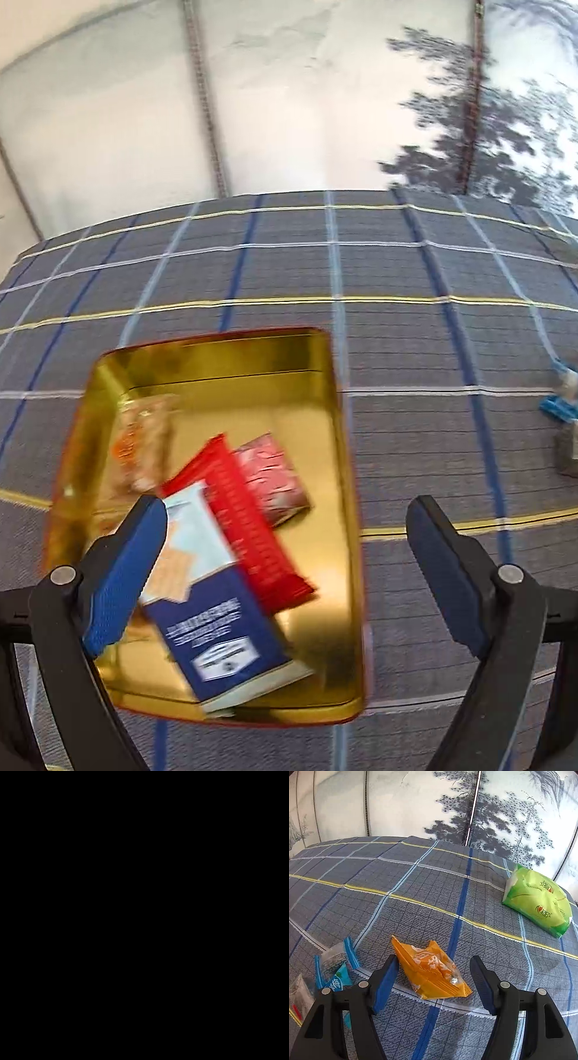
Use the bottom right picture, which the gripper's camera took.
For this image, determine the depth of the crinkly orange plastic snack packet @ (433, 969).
3.8 inches
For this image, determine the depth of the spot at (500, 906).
8.0 inches
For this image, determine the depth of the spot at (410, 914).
6.9 inches
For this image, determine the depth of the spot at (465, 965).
5.3 inches
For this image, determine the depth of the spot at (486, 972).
3.3 inches
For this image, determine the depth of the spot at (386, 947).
5.6 inches
